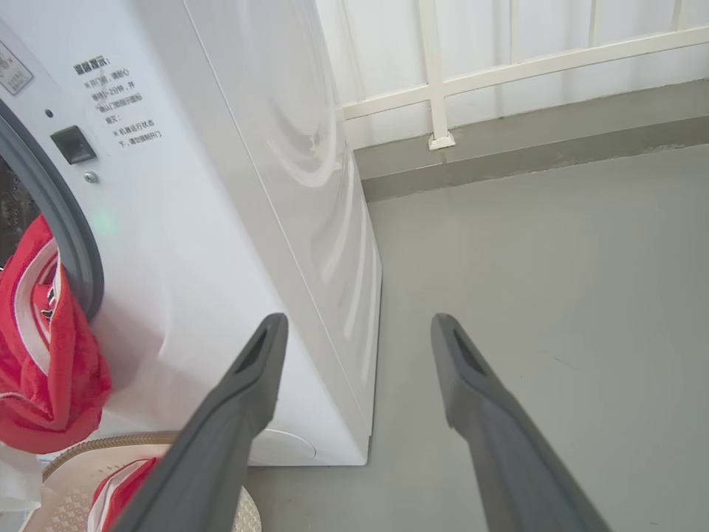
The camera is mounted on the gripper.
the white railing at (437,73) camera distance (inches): 34.5
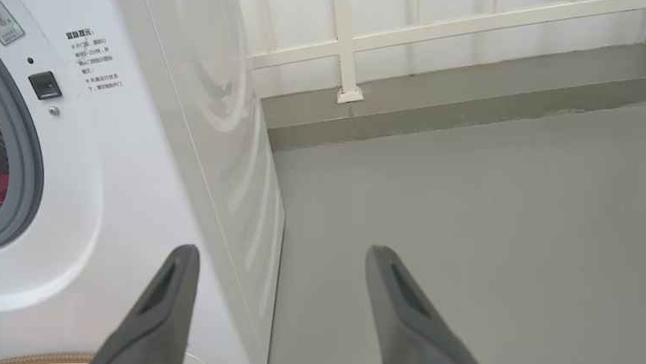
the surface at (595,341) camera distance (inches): 22.1
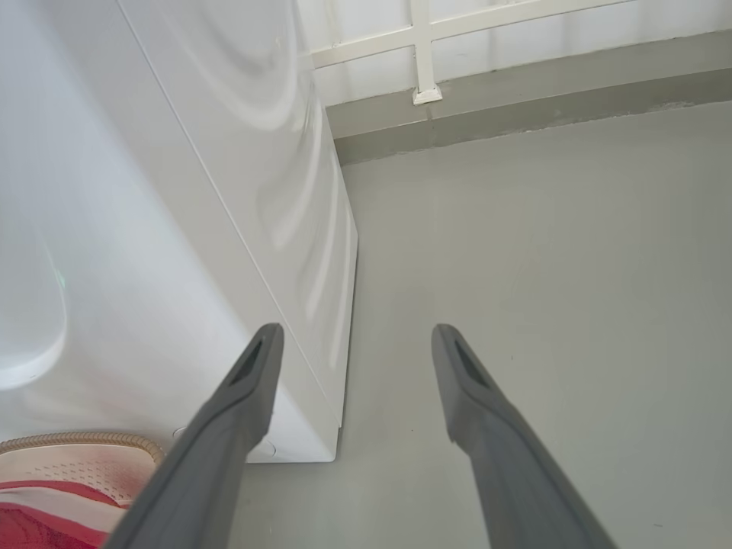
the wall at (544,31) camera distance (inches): 35.2
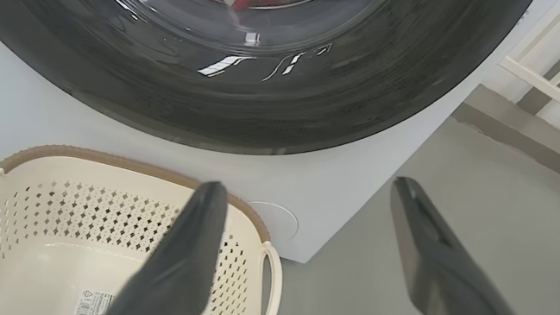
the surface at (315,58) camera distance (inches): 14.3
